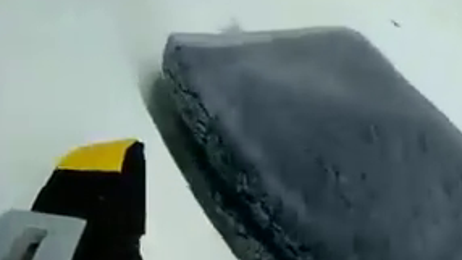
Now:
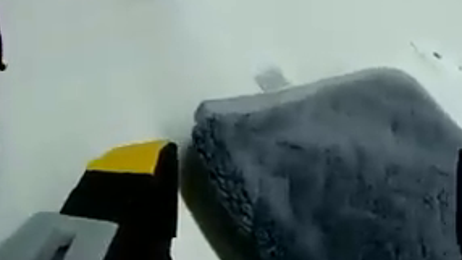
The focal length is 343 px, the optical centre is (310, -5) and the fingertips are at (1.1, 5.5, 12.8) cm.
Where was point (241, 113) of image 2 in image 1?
[206, 46]
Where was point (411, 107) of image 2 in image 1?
[363, 62]
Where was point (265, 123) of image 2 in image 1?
[227, 58]
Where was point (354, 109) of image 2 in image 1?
[309, 57]
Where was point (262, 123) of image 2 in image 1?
[225, 58]
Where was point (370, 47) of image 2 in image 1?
[332, 13]
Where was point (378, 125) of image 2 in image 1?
[331, 74]
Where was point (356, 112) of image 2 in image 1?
[311, 60]
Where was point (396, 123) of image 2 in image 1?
[346, 74]
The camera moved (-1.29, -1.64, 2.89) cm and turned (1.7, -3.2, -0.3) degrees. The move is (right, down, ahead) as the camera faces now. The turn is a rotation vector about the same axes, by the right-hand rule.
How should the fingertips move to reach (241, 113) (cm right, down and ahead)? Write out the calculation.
Same point in image 1: (206, 46)
Lens distortion: small
With the camera's turn undone = (206, 46) rotated by (-1.7, 3.2, 0.3) degrees = (226, 55)
Shift in y = 55 - 113 = -58 px
Pixels from centre = 55 - (-5) = 60 px
Depth = (focal length · move down - pixels from centre · move ahead) / shift = (343 · (-1.64) - 60 · 2.89) / (-58) = (-562.52 - 173.4) / (-58) = -735.92 / (-58) = 12.7 cm
Right of the camera ≈ -2.7 cm
Down from the camera ≈ 4.6 cm
Offset = (right, down, depth) - fingertips = (-2.7, 4.6, 12.7) - (1.1, 5.5, 12.8) = (-3.8, -0.9, -0.1) cm
Would closing now pinch that exact spot? maybe
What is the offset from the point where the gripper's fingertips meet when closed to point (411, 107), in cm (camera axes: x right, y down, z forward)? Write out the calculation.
Same point in image 1: (363, 62)
Lens distortion: too large to triangulate
Depth ≈ 20.1 cm
Right of the camera ≈ 6.3 cm
Down from the camera ≈ 7.1 cm
Offset = (right, down, depth) - fingertips = (6.3, 7.1, 20.1) - (1.1, 5.5, 12.8) = (5.2, 1.6, 7.3) cm
Would closing now pinch that exact spot? no
